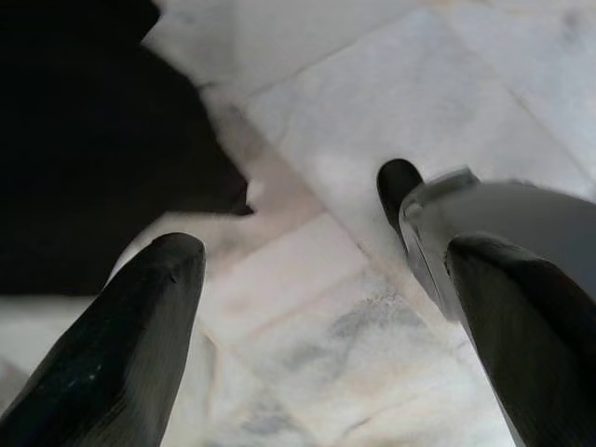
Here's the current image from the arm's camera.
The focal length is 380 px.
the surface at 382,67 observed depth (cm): 59.2
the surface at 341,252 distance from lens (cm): 61.2
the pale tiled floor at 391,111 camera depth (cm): 59.3
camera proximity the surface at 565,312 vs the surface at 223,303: surface at 565,312
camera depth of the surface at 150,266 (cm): 7.4
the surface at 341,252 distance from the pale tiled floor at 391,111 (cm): 23.5
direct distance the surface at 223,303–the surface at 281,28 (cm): 46.1
